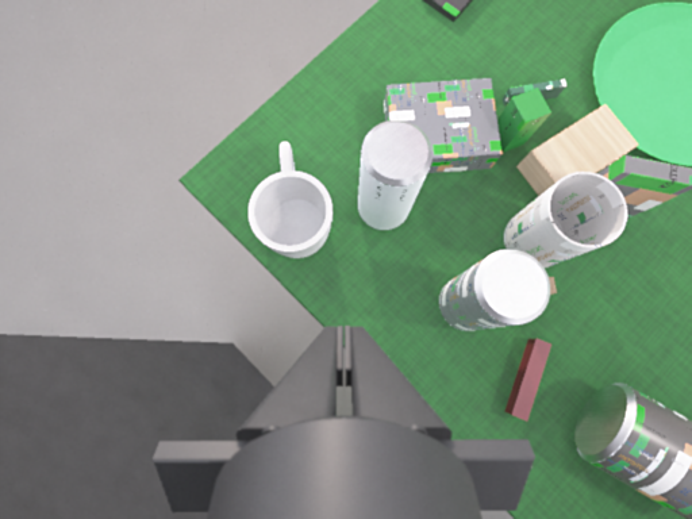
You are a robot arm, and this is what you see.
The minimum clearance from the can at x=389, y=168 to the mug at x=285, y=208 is 0.027 m.
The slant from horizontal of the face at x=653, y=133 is 0°.
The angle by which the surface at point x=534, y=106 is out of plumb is 90°.
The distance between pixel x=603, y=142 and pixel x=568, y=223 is 0.084 m.
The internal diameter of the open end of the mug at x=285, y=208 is 0.065 m.
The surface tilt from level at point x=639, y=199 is 90°.
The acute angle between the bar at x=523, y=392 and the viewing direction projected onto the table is 23°.
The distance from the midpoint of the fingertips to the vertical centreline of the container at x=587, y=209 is 0.216 m.
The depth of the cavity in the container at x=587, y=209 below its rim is 0.097 m.
